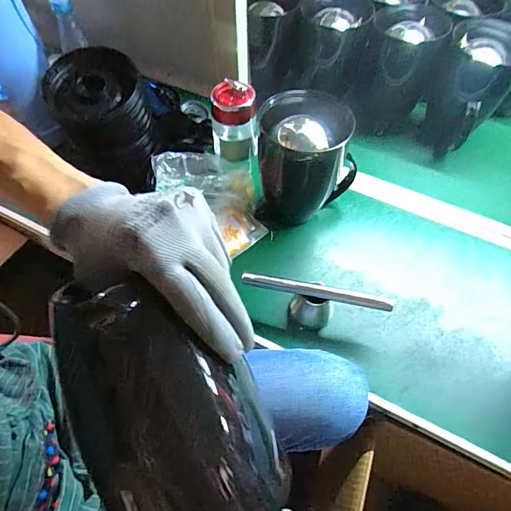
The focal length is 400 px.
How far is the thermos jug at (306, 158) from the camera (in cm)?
62.8
